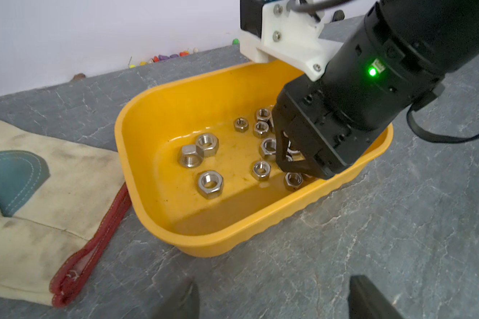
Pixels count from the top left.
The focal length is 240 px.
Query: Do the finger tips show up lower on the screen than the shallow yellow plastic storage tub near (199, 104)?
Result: Yes.
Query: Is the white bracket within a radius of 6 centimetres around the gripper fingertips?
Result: No.
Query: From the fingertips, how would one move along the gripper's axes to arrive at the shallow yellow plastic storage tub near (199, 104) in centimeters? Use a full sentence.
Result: Seen from the gripper's frame, the fingertips reach the shallow yellow plastic storage tub by moving 8.1 centimetres left, 0.6 centimetres up and 20.8 centimetres forward.
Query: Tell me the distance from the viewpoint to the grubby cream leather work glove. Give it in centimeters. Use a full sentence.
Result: The grubby cream leather work glove appears at a camera distance of 22.0 centimetres.
